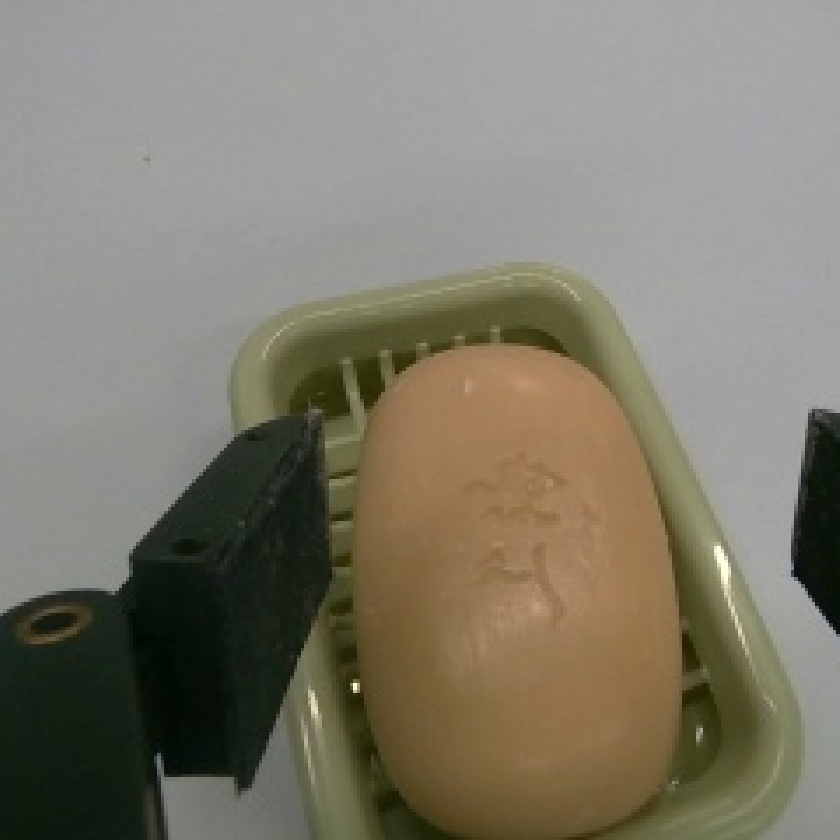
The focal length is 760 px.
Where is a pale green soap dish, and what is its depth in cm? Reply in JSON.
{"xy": [320, 358], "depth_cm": 16.6}
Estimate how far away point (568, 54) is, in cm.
26.1
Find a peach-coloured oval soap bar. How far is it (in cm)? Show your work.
Location: (516, 603)
Edge pixels: (354, 604), (668, 580)
Size in the image = √((668 − 354)² + (604 − 580)²) = 315 px
Real size ≈ 5.4 cm
Distance = focal length × real size ÷ size in the image = 760 × 5.4 ÷ 315 = 13.0 cm
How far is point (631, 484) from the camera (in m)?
0.138
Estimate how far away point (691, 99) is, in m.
0.255
